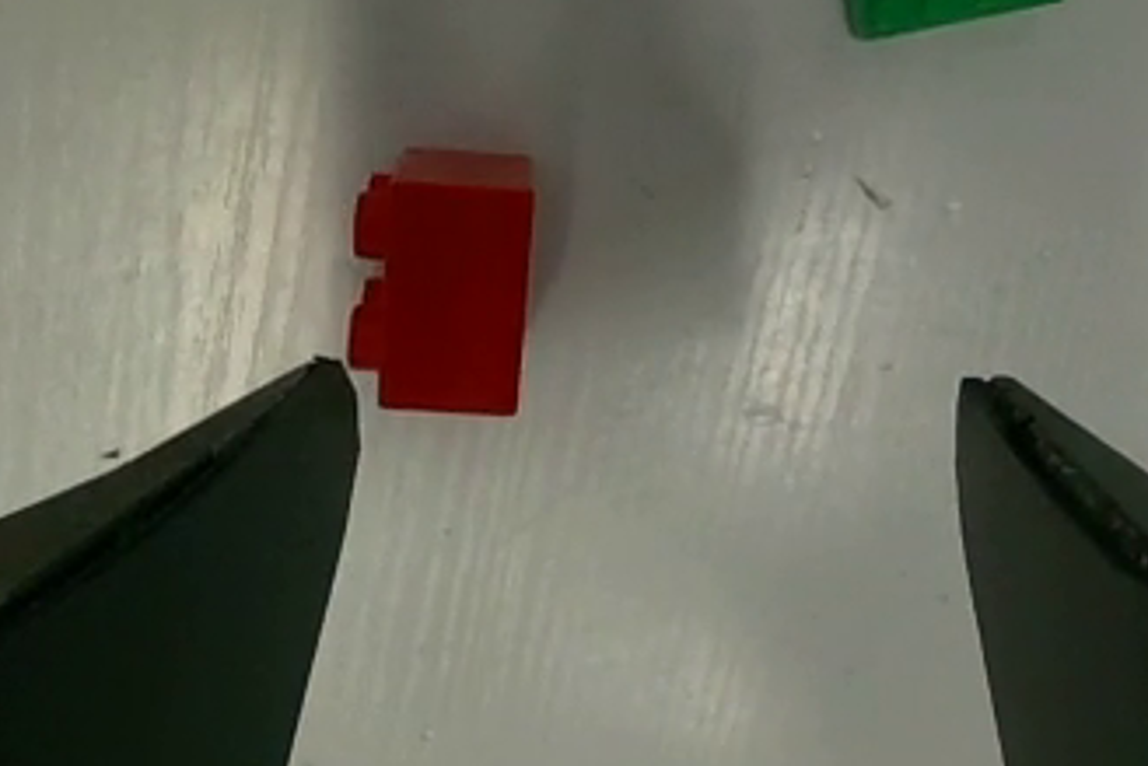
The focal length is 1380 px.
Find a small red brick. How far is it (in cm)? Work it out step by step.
Location: (446, 285)
Opposite edges: (368, 278), (526, 286)
Size in the image = sqrt((526 - 368)^2 + (286 - 278)^2) = 158 px
True size: about 2.1 cm
Distance = focal length * true size / size in the image = 1380 * 2.1 / 158 = 18.3 cm
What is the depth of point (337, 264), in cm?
21.1
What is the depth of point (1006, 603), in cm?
13.0
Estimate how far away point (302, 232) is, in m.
0.209
